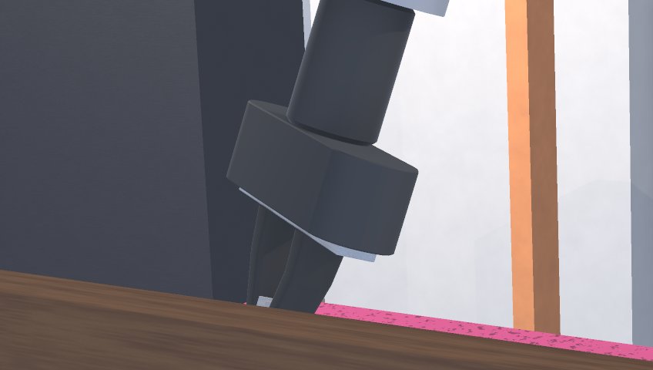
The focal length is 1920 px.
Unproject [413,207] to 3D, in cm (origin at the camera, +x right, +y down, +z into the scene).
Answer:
(19.3, 5.0, 425.3)

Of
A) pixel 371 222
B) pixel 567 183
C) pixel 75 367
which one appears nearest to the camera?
pixel 75 367

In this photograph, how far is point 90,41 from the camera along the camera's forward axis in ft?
13.111

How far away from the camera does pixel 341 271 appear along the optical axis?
173.07 inches

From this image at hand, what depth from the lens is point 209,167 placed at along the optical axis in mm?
3921

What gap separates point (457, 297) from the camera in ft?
13.921

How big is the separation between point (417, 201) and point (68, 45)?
838 millimetres

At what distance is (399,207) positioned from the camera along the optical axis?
98.0cm

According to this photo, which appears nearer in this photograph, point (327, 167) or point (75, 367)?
point (75, 367)

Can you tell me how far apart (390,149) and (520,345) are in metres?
3.738

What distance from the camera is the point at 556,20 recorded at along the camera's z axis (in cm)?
396.7

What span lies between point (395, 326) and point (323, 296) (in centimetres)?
48.9

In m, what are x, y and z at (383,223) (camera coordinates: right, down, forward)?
(0.029, 0.020, 0.976)

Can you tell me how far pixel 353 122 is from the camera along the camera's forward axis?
1013 mm

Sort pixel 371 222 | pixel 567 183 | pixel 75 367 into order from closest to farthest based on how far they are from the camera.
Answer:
pixel 75 367, pixel 371 222, pixel 567 183

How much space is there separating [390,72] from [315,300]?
0.419 ft

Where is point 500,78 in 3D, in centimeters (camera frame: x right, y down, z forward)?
(36.7, -22.5, 406.7)

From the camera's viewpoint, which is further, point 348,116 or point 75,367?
point 348,116

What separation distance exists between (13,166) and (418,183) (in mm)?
885

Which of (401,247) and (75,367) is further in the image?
(401,247)

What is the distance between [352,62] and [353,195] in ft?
0.259

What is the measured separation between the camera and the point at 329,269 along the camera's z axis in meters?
1.021

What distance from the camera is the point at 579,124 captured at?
3.990 m
